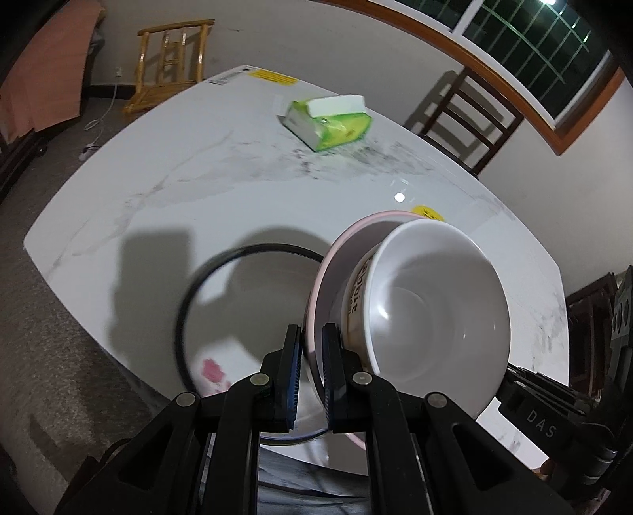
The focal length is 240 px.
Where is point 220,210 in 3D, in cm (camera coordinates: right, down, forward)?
(-12.0, -7.4, 28.4)

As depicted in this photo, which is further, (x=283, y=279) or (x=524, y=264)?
(x=524, y=264)

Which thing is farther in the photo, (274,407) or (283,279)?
(283,279)

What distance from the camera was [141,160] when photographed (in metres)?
0.28

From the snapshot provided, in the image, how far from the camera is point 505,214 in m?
0.53

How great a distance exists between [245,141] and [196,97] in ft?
0.71

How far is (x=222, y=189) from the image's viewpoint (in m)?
0.30

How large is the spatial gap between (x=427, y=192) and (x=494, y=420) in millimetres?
441

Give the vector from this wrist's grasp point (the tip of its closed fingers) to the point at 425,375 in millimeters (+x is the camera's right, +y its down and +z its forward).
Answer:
(76, 38, 13)

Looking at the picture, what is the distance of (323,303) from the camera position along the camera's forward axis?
0.14 meters

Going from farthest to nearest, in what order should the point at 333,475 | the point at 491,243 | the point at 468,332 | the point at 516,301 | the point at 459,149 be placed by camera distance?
the point at 459,149 > the point at 491,243 > the point at 516,301 > the point at 333,475 > the point at 468,332

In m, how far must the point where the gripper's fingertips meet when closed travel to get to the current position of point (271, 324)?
0.12

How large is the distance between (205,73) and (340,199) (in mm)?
1345

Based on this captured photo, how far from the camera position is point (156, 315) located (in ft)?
0.70

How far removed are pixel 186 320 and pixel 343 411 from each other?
0.568ft

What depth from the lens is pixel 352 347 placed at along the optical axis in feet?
0.32

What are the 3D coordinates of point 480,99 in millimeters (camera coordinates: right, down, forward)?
(742, -764, 699)

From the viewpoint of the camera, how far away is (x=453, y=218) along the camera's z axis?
419mm

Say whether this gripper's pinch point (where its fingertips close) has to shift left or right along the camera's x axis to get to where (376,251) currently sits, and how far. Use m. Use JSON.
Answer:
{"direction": "right", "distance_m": 0.029}

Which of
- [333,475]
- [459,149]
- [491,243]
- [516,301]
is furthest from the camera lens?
[459,149]

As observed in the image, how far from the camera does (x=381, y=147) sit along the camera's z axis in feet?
1.48

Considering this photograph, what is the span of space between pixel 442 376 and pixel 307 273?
160 millimetres

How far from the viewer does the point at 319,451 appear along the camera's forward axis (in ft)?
0.66

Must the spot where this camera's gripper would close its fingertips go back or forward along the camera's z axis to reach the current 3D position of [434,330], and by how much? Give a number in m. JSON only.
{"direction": "forward", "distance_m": 0.027}

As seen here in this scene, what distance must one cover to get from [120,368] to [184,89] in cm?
122.2

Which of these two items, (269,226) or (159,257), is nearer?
(159,257)

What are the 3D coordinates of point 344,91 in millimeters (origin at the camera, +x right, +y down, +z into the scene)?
(139, -848, 933)
